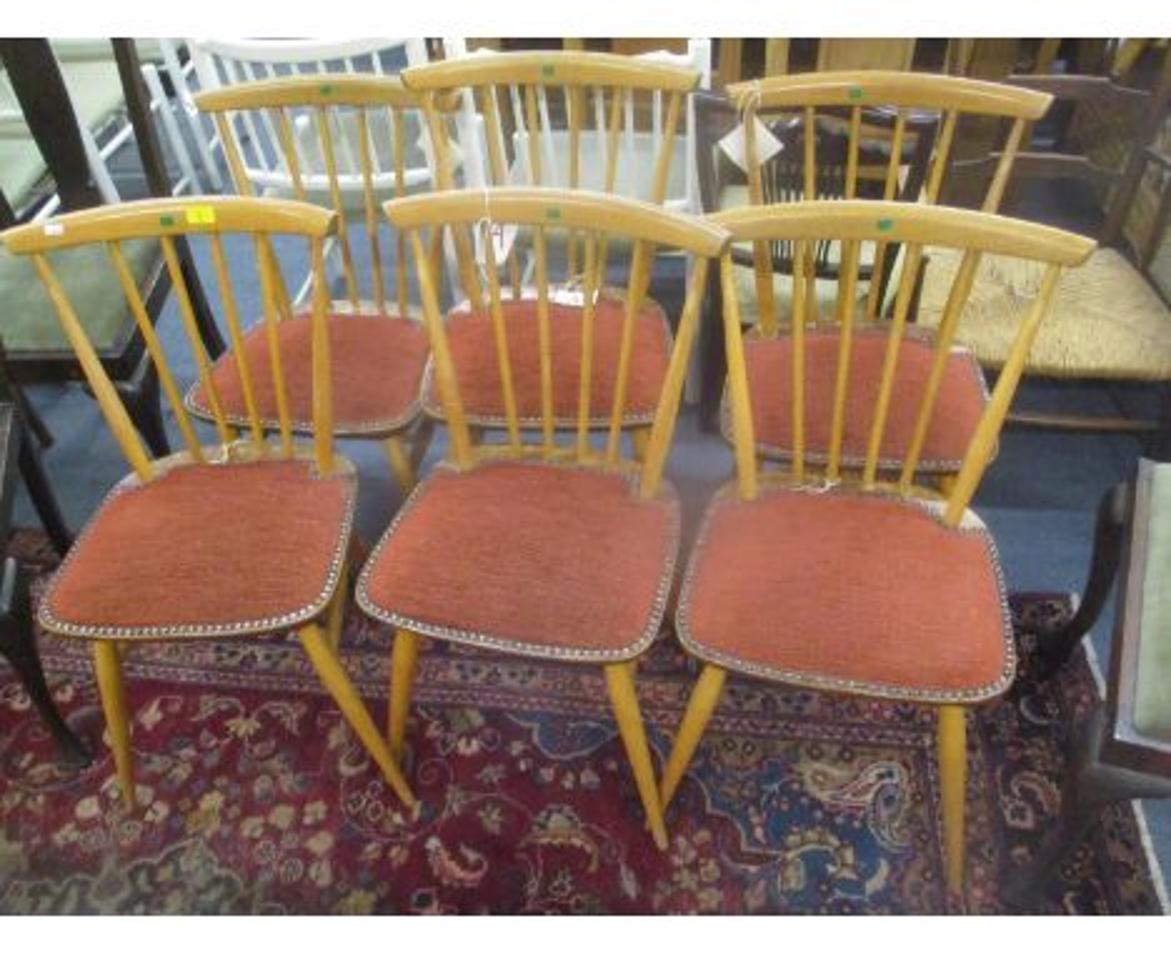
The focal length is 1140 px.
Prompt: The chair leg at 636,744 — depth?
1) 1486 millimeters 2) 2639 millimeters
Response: 1

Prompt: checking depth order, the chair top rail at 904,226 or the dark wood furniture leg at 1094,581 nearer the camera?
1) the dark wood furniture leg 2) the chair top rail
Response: 2

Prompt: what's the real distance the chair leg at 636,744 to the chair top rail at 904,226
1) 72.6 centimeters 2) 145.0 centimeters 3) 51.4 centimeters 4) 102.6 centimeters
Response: 1

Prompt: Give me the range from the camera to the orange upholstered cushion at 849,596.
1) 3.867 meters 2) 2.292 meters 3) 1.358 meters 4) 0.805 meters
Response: 3

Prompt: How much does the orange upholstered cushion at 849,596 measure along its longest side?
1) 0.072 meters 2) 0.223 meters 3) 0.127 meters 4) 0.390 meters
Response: 4

